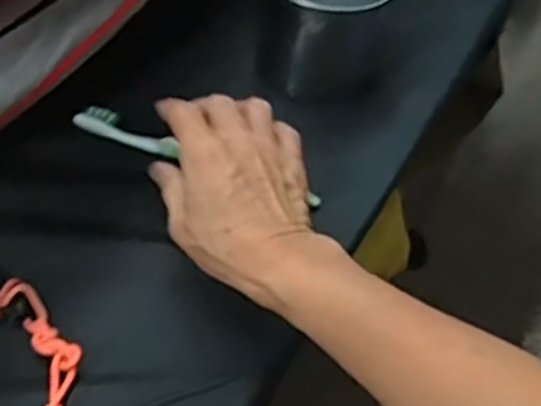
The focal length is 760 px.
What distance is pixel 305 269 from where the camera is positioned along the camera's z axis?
40.3cm

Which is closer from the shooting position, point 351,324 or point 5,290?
point 351,324

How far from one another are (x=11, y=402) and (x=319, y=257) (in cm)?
18.7

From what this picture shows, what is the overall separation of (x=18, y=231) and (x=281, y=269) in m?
0.19

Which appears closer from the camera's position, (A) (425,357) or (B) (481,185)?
(A) (425,357)

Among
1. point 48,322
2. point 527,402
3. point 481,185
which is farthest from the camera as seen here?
point 481,185

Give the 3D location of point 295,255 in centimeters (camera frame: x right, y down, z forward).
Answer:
(1.3, 2.8, 40.8)

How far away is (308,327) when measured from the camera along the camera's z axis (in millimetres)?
400

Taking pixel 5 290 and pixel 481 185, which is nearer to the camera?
pixel 5 290

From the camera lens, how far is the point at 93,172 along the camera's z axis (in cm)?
54.5

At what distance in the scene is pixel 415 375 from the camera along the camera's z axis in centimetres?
37.7

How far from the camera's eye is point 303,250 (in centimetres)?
41.0

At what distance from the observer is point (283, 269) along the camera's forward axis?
0.40m

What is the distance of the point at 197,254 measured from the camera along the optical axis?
43.1 centimetres

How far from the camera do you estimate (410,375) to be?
1.243 ft

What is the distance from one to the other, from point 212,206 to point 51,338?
0.12 m

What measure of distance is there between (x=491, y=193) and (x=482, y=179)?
0.104 ft

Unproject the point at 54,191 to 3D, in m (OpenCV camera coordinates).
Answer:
(-0.150, -0.008, 0.523)

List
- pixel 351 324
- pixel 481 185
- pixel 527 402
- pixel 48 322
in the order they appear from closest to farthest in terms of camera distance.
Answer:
pixel 527 402
pixel 351 324
pixel 48 322
pixel 481 185

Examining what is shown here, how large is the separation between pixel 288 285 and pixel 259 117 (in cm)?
12.1

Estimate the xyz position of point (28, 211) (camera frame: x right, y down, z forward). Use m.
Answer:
(-0.163, 0.006, 0.502)

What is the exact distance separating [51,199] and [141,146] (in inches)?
2.94

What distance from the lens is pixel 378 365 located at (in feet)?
1.27
